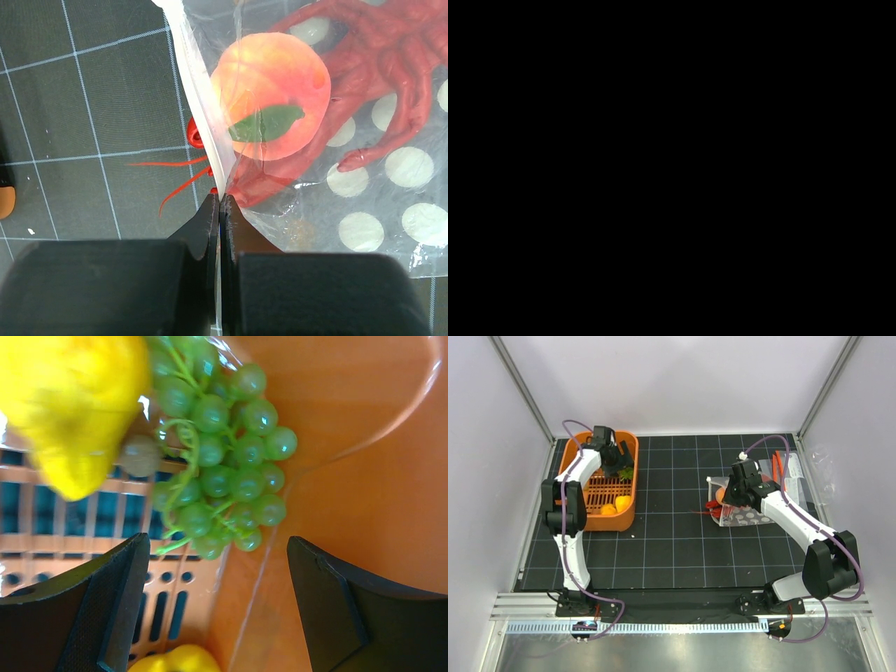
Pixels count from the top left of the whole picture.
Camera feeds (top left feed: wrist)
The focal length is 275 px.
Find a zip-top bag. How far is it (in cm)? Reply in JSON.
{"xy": [363, 203], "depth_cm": 23.3}
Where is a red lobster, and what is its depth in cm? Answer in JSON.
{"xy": [381, 62], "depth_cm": 20.1}
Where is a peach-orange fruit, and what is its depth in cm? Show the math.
Location: (269, 95)
Edge pixels: (256, 34), (294, 152)
Apparent size = √((294 − 256)² + (152 − 34)²) = 124 px
Physical size ≈ 10.0 cm
Distance = focal length × physical size / apparent size = 275 × 10.0 / 124 = 22.2 cm
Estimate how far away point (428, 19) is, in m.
0.186
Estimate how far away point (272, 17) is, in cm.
21.6
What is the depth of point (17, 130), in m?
0.333
